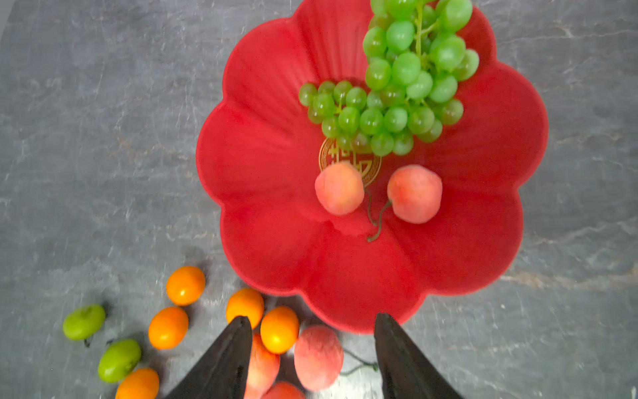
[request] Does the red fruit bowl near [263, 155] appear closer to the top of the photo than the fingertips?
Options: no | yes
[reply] yes
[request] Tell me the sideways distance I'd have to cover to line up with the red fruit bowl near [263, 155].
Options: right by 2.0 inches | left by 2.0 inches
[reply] left by 2.0 inches
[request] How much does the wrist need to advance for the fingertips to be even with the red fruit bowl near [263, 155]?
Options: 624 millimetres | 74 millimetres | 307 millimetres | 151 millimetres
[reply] 151 millimetres
